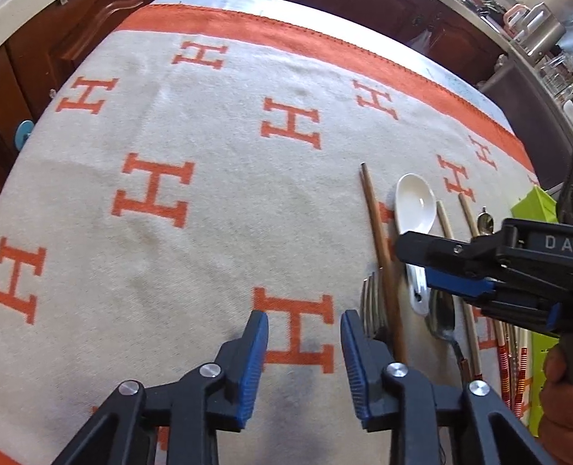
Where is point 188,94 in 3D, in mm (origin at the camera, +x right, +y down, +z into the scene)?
(-76, -105, 186)

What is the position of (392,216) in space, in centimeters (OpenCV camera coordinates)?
(7.7, -1.2, 19.3)

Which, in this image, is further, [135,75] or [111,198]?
[135,75]

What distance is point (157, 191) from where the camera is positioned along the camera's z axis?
0.496ft

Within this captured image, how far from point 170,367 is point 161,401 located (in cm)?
6.3

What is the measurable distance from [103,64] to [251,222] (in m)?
0.210

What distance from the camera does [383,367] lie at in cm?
7.4

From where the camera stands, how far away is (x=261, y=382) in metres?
0.127

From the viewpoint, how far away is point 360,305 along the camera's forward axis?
15.9 centimetres

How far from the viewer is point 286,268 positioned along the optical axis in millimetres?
156

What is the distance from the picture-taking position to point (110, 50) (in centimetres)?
18.6

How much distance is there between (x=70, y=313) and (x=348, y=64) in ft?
1.084

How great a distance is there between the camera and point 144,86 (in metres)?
0.179

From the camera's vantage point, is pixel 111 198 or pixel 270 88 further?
pixel 270 88

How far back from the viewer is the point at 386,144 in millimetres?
224

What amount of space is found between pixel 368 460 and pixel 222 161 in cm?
20.9

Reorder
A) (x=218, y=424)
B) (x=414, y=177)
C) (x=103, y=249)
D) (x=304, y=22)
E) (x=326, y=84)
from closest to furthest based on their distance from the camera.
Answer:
(x=218, y=424)
(x=103, y=249)
(x=414, y=177)
(x=326, y=84)
(x=304, y=22)

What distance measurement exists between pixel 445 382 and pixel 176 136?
253 millimetres

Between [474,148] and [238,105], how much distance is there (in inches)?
11.25

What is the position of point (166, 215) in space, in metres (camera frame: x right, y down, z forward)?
(-0.068, -0.010, 0.148)

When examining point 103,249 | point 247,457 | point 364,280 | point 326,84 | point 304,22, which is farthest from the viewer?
point 304,22

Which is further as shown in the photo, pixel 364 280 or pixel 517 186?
pixel 517 186

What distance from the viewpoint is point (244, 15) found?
0.257m
